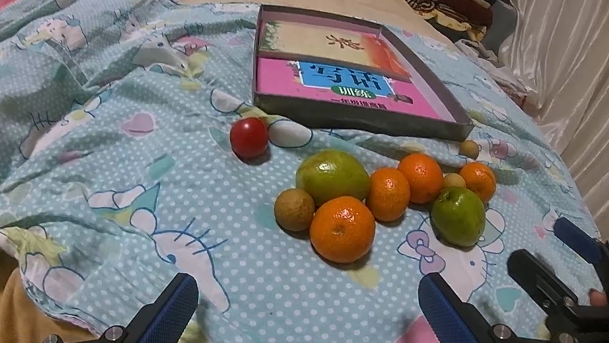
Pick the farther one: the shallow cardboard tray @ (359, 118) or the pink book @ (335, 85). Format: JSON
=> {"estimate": "pink book"}
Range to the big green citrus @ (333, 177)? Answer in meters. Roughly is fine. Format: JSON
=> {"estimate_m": 0.17}
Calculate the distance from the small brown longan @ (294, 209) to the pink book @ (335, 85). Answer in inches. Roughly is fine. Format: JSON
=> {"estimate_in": 7}
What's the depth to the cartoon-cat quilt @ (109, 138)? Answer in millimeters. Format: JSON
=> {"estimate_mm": 167}
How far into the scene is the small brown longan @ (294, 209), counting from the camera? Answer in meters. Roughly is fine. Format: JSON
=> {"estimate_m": 0.16}
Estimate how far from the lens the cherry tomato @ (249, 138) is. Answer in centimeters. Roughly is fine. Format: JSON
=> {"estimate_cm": 18}
